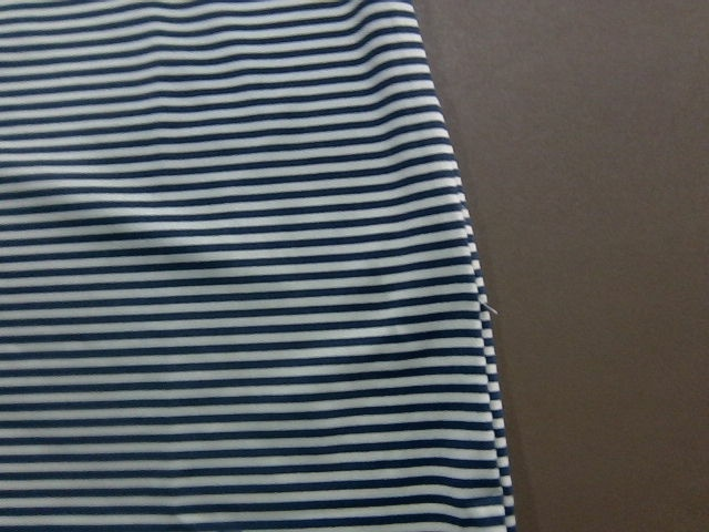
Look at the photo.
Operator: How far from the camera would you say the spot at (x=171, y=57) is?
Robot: About 21.9 centimeters.
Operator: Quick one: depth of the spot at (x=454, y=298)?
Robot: About 18.7 centimeters.
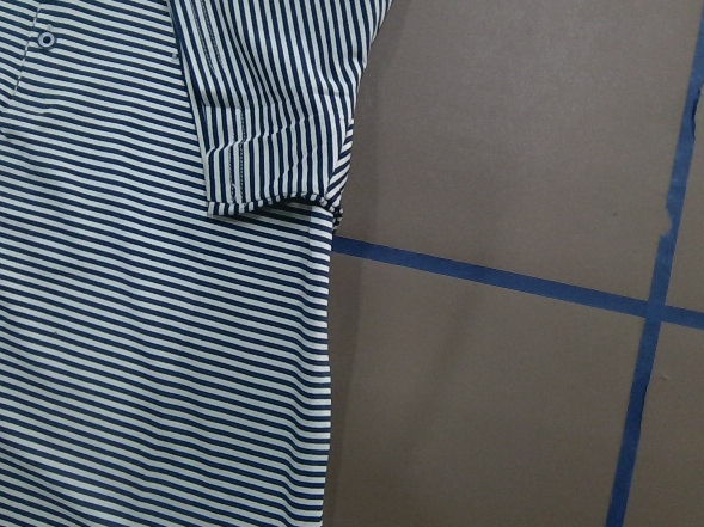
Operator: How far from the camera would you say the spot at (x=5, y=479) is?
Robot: About 32.0 centimeters.
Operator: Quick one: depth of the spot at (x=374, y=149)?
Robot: About 33.8 centimeters.
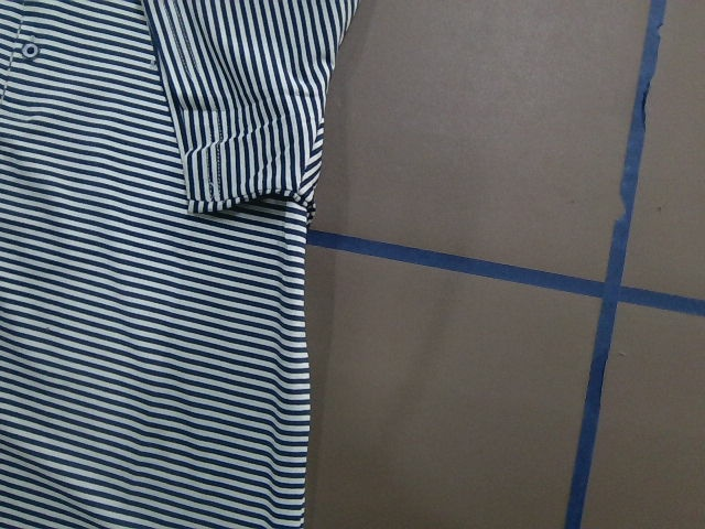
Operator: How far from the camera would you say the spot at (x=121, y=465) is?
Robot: About 30.5 centimeters.
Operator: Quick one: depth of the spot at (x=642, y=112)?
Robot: About 32.9 centimeters.
